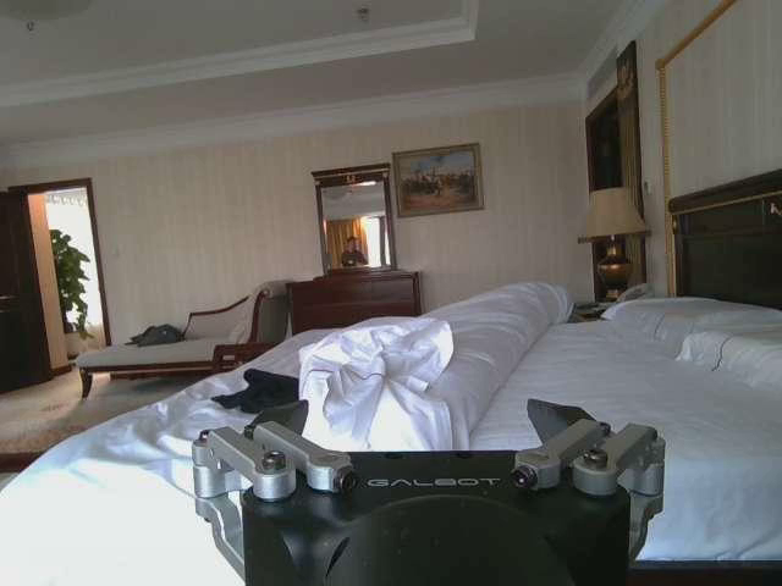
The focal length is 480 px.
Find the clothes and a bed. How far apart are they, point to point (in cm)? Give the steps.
Clothes: at (254, 391), depth ~ 123.6 cm
Bed: at (684, 414), depth ~ 107.5 cm
Difference across the image ~ 101.2 cm
Depth difference = 123.6 - 107.5 = 16.1 cm
Total distance = sqrt(difference across the image**2 + depth difference**2) = sqrt(101.2**2 + 16.1**2) = 102.5 cm
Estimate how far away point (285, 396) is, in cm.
125.1
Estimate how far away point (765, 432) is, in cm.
94.3
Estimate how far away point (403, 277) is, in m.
4.077
